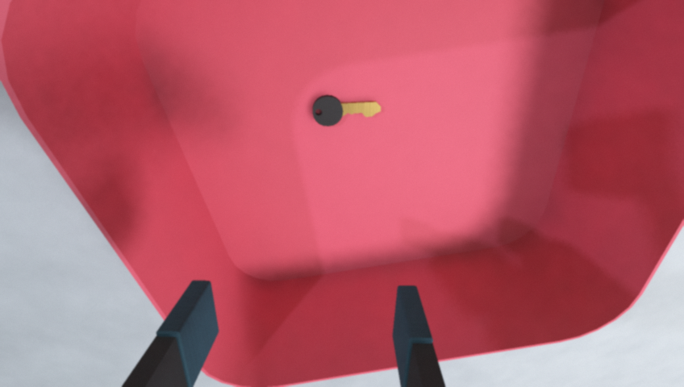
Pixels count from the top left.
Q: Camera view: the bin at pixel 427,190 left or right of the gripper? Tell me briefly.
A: The bin is positioned to the gripper's right.
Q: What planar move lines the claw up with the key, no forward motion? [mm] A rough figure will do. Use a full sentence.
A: Aiming the tool tip at the key without moving forward requires 11 mm to the right and 53 mm up.
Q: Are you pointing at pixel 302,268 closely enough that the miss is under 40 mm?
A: no
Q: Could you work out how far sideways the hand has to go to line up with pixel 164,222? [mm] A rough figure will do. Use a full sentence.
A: Taken left-right from the claw, pixel 164,222 is located 80 mm to the left.
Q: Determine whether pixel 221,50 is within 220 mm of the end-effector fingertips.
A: yes
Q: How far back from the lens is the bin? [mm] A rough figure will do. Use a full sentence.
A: In this image, the depth of the bin is roughly 236 mm.
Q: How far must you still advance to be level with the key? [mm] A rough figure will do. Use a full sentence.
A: The forward distance from the fingertips along the gripper's axis to the key is 108 mm.
